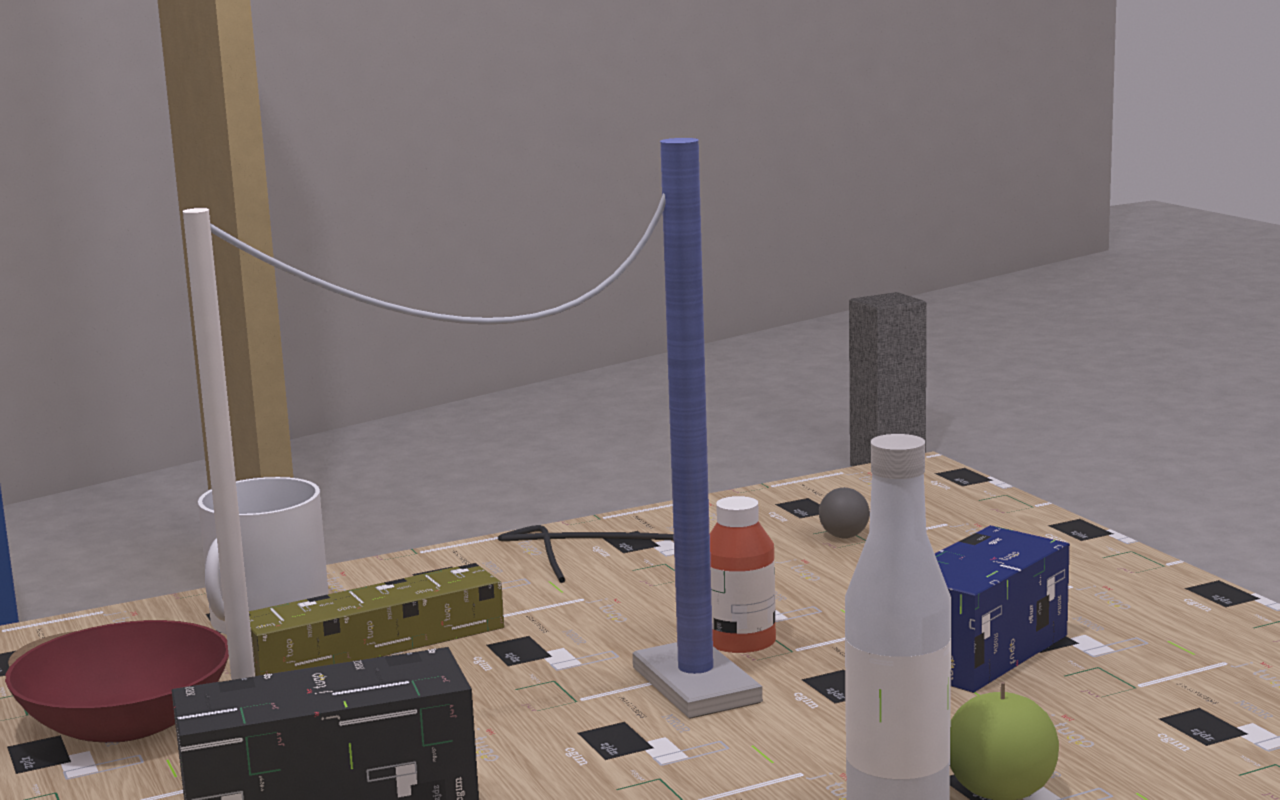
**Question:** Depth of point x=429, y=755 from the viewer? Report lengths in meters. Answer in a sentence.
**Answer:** Seen from the camera, point x=429, y=755 lies at a depth of 1.06 m.

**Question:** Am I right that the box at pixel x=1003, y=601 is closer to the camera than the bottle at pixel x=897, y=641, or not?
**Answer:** No.

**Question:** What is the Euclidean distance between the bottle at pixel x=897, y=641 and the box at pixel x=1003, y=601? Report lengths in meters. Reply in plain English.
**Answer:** Straight-line distance, the bottle at pixel x=897, y=641 to the box at pixel x=1003, y=601: 0.26 m.

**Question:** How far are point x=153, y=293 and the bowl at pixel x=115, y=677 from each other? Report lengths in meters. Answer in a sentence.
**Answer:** In the real scene, point x=153, y=293 and the bowl at pixel x=115, y=677 are separated by 2.98 m, point to point.

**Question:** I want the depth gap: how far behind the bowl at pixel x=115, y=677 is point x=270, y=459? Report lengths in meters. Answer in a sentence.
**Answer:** The range offset of point x=270, y=459 beyond the bowl at pixel x=115, y=677 is 1.95 m.

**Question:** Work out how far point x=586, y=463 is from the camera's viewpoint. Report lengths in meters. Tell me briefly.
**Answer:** The depth of point x=586, y=463 is 4.17 m.

